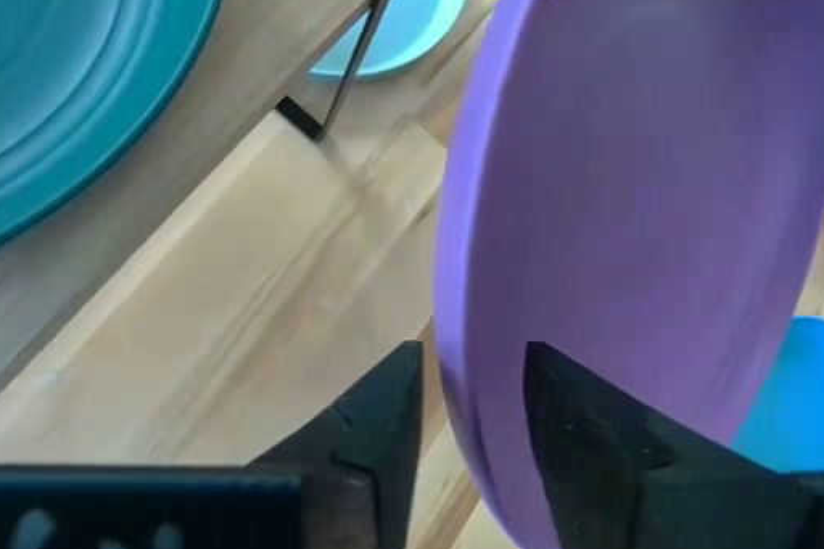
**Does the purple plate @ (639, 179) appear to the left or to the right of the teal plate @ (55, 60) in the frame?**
right

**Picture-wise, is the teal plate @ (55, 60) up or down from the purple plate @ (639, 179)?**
up

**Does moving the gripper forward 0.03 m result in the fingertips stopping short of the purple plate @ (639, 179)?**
yes

